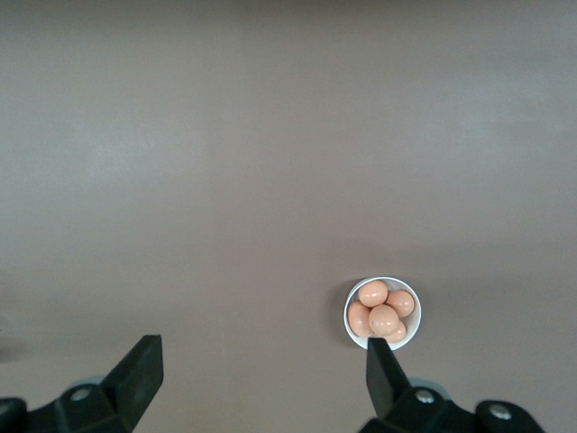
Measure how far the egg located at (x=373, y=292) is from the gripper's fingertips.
Around 37.8 centimeters

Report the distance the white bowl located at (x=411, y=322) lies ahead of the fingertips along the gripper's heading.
Around 35.0 centimeters

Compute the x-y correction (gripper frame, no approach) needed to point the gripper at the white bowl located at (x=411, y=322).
Right by 19.8 centimeters and down by 14.1 centimeters

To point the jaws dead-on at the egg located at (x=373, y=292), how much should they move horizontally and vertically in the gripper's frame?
Right by 13.6 centimeters and down by 9.1 centimeters

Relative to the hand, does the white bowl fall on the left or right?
Right

